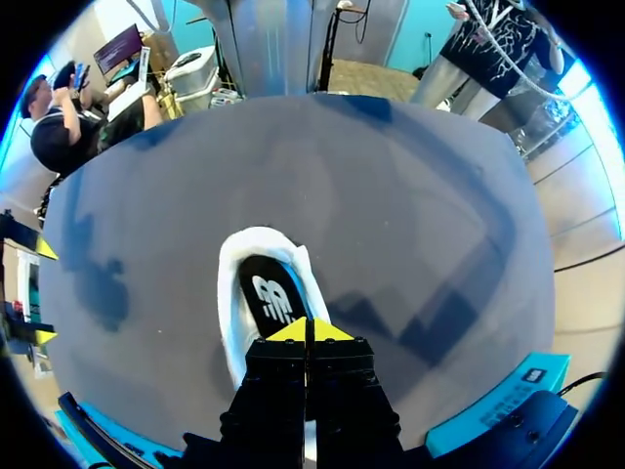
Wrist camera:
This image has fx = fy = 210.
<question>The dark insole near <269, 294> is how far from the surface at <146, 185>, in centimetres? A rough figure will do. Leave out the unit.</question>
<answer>30</answer>
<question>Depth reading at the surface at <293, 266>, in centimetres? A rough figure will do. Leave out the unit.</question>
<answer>16</answer>
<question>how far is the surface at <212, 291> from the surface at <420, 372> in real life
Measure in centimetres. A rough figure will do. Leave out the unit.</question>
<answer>31</answer>
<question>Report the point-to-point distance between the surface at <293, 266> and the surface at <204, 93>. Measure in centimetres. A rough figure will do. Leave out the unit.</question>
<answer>156</answer>
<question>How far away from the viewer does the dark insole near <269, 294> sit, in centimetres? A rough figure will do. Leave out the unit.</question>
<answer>17</answer>
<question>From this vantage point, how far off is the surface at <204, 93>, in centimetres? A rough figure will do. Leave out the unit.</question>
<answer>104</answer>
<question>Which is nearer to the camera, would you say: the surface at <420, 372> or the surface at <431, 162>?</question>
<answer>surface at <420, 372></answer>
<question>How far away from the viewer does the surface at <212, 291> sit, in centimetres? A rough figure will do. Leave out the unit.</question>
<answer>23</answer>
